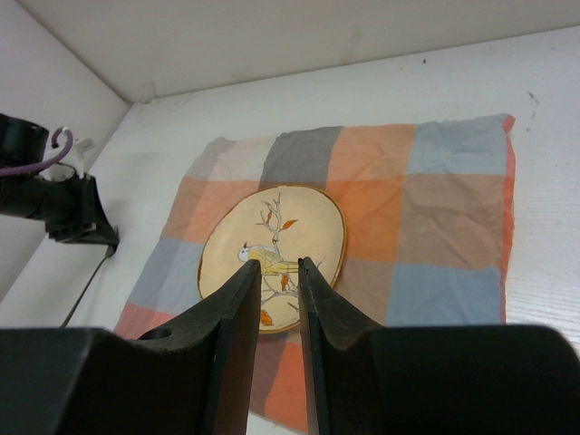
Input: What distance along the pointing axis separates the jaws from the plate near x=283, y=224?
Output: 211 millimeters
